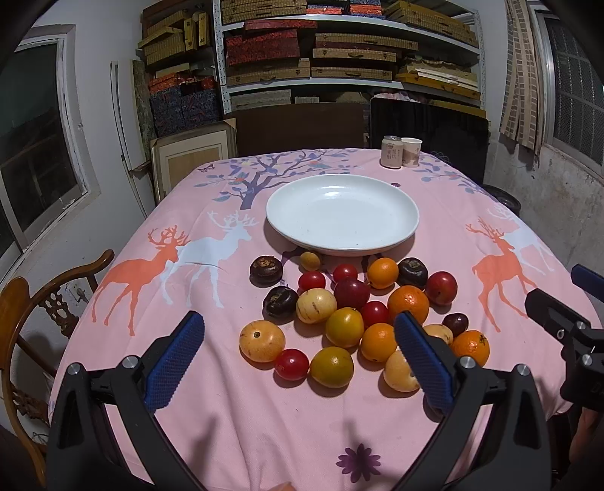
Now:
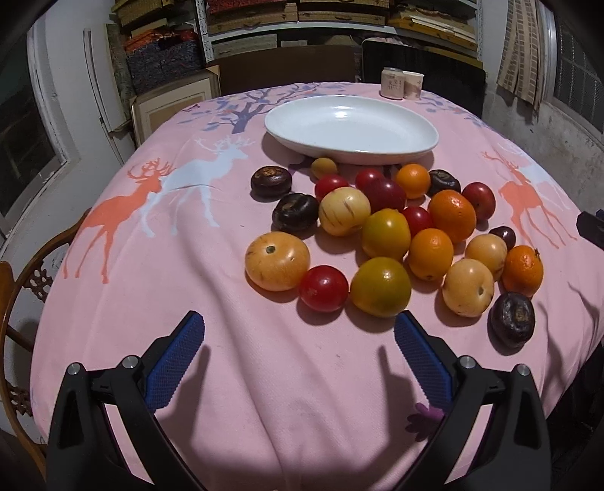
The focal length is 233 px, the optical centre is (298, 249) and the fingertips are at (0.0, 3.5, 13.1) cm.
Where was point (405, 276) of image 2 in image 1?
[351, 360]
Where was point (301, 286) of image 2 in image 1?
[276, 361]
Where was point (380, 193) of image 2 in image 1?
[347, 291]
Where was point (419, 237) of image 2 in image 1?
[370, 330]
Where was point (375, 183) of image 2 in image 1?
[344, 282]
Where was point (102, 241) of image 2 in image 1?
[128, 299]
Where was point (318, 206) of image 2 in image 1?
[296, 301]
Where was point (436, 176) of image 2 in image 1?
[406, 265]
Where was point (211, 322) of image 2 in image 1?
[214, 378]
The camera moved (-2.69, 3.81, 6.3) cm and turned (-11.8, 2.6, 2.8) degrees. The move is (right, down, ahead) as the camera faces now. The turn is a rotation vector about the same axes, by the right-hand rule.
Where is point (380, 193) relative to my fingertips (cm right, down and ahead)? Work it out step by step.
Match in image 1: (347, 291)
Lens distortion: too large to triangulate
Estimated depth ≈ 17.7 cm
Right of the camera ≈ 6.7 cm
Down from the camera ≈ -4.5 cm
Offset = (right, down, depth) − fingertips = (6.7, -4.5, 17.7) − (0.0, 3.5, 13.1) = (6.7, -8.0, 4.6) cm
Between the fingers? no
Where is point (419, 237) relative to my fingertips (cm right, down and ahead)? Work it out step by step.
Match in image 1: (370, 330)
Lens distortion: too large to triangulate
Estimated depth ≈ 14.9 cm
Right of the camera ≈ 8.5 cm
Down from the camera ≈ -0.8 cm
Offset = (right, down, depth) − fingertips = (8.5, -0.8, 14.9) − (0.0, 3.5, 13.1) = (8.5, -4.3, 1.8) cm
Between the fingers? no
